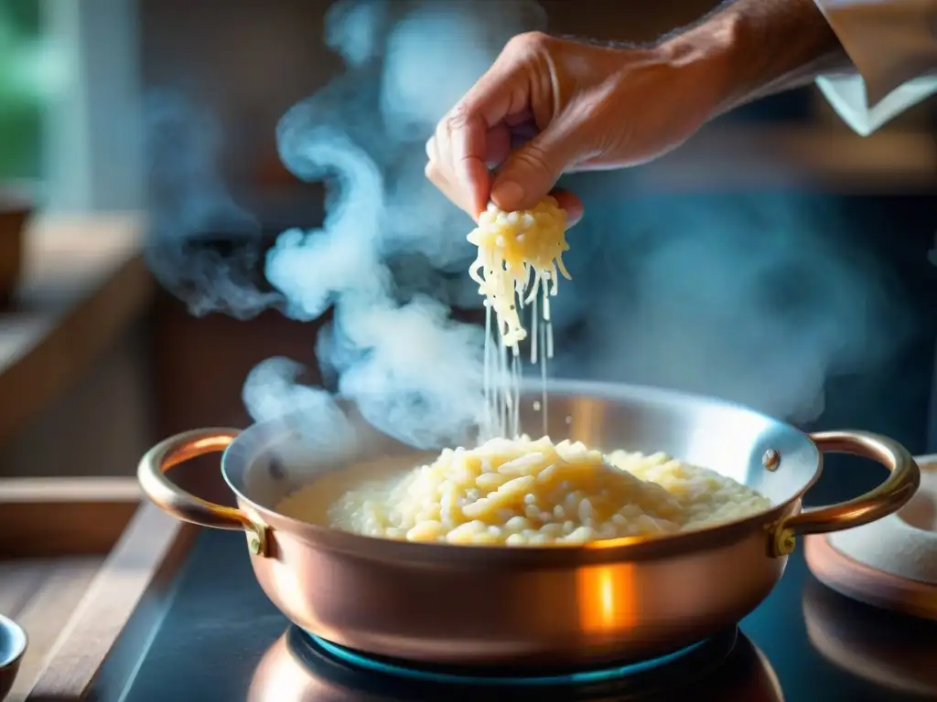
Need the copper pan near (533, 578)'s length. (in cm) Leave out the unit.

34.8

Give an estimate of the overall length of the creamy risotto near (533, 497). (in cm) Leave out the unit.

24.6

